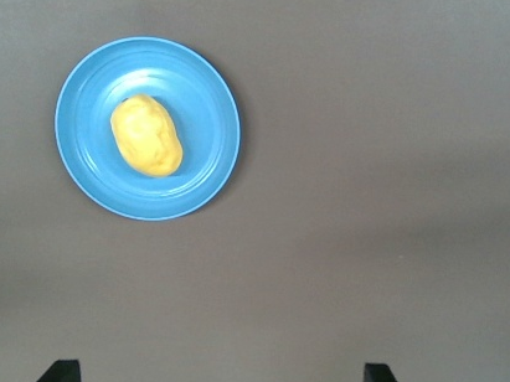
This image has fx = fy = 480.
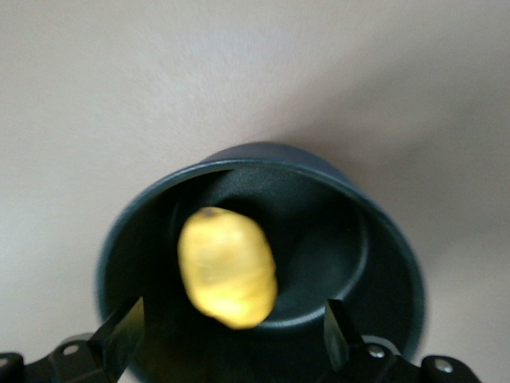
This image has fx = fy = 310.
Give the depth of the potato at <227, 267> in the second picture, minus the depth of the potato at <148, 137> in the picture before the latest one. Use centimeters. -31.0 centimetres.
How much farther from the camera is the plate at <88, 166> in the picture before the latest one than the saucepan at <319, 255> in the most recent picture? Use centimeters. 31.0 centimetres.
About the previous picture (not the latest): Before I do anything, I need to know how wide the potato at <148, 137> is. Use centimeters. 6.2 centimetres.
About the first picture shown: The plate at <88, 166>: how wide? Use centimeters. 20.3 centimetres.
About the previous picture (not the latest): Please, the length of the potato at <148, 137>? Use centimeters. 8.9 centimetres.
